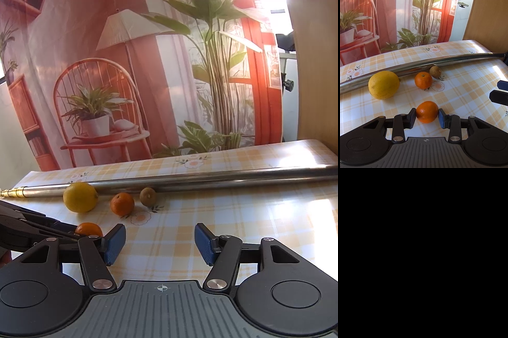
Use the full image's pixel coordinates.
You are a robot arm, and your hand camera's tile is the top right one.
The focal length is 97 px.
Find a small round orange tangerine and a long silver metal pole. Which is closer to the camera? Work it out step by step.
Small round orange tangerine: at (427, 111), depth ≈ 13.1 cm
Long silver metal pole: at (415, 66), depth ≈ 22.2 cm
Depths: 13.1 < 22.2
Closer to the camera: small round orange tangerine
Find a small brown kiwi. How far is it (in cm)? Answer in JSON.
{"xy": [435, 71], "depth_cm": 22.0}
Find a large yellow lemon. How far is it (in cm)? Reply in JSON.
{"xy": [384, 86], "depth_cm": 15.8}
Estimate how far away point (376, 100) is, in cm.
18.1
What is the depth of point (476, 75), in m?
0.26
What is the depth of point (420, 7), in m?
0.42
